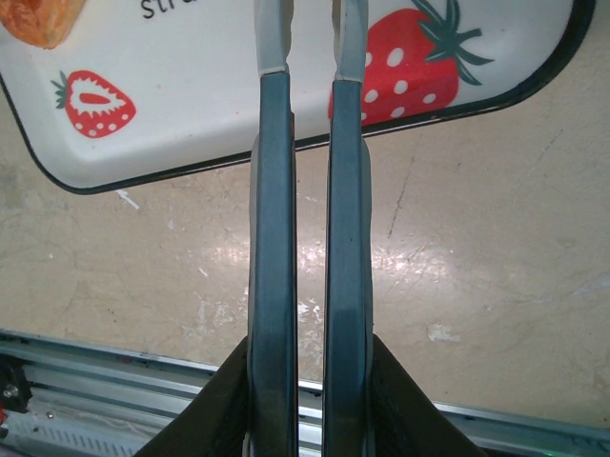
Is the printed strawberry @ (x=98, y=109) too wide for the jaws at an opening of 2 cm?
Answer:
Yep.
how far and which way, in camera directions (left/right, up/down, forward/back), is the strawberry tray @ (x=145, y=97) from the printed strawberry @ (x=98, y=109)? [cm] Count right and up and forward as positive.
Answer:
[+3.9, +0.4, -1.3]
